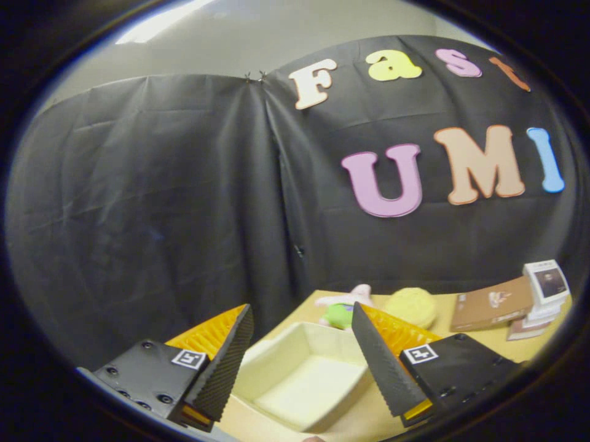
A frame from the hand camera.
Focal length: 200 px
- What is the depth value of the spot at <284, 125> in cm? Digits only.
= 90.9
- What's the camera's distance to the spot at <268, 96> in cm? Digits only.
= 93.5
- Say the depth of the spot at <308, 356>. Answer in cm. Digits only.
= 37.9
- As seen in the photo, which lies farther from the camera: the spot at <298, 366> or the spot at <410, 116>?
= spot at <410, 116>
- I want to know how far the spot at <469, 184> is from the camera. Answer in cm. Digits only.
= 50.0
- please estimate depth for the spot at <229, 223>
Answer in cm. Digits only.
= 76.5
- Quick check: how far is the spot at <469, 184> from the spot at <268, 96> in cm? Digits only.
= 110.5
